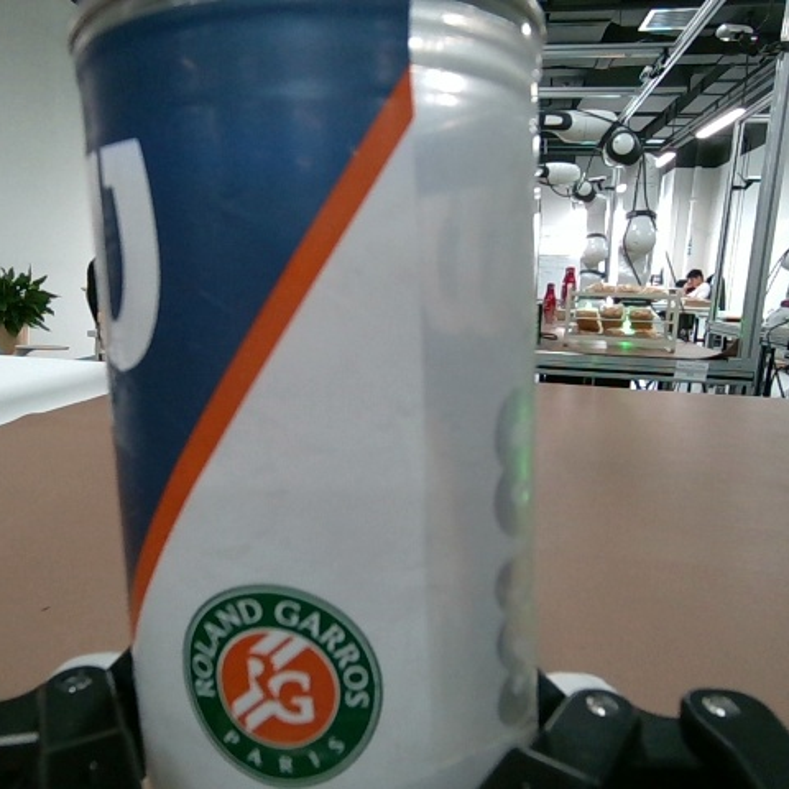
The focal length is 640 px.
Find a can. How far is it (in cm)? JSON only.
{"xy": [311, 168], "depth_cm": 8.0}
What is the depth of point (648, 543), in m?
0.45
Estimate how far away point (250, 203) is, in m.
0.08
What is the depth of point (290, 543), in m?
0.09
